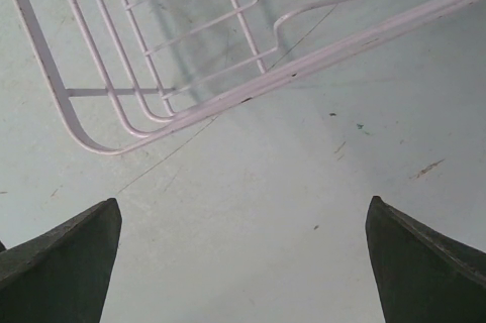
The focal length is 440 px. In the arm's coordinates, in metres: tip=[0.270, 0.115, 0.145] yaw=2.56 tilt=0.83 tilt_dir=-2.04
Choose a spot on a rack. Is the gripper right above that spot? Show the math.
Rack: at (178, 90)
Where the gripper would land: (269, 172)
Offset right in the picture ~ -0.060 m
Offset up in the picture ~ 0.054 m
Picture right, in the arm's axes = (cos(yaw), sin(yaw)) = (cos(2.56), sin(2.56)) = (-0.836, 0.549)
Picture up, in the arm's axes = (-sin(yaw), cos(yaw)) = (-0.549, -0.836)
Move = offset right * picture right + offset up * picture up = -0.060 * (-0.836, 0.549) + 0.054 * (-0.549, -0.836) = (0.021, -0.078) m
Goal = tip + move = (0.270, 0.115) + (0.021, -0.078) = (0.291, 0.037) m
Length of the move = sqrt(0.021**2 + (-0.078)**2) = 0.081 m
Lined up (within 0.02 m)? 0.081 >= 0.02, so no
